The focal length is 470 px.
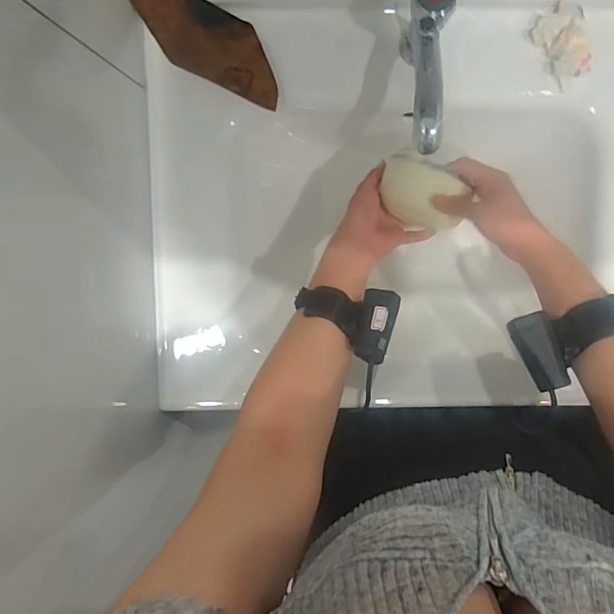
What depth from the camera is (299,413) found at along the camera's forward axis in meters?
0.391

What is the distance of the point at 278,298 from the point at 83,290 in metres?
0.230

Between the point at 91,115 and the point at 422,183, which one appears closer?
the point at 91,115

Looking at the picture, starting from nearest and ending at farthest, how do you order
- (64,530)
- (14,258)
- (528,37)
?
(14,258) < (64,530) < (528,37)

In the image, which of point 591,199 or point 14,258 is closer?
point 14,258

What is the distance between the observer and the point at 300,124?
57.3cm

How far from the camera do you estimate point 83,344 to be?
1.460 feet

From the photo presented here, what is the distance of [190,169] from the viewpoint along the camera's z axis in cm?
55.5

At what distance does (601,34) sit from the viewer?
46.0 centimetres

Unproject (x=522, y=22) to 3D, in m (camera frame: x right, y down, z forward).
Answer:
(0.235, -0.311, 0.477)

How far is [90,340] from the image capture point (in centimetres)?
45.3

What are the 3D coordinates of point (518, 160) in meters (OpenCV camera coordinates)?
(0.258, -0.178, 0.537)

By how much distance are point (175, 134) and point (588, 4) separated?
46.7 cm

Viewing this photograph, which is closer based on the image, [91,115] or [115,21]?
[91,115]

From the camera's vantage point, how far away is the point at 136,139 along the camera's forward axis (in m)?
0.519

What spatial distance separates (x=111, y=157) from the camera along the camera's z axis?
0.479 m

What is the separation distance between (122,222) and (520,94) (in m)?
0.458

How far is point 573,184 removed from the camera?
52.6 centimetres

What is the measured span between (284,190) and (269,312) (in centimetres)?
15.7

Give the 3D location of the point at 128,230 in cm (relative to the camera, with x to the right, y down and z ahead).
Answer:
(-18.2, -8.1, 51.1)

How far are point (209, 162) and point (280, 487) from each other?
38.4cm

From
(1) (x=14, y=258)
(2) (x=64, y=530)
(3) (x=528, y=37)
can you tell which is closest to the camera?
(1) (x=14, y=258)

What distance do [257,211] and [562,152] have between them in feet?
1.225
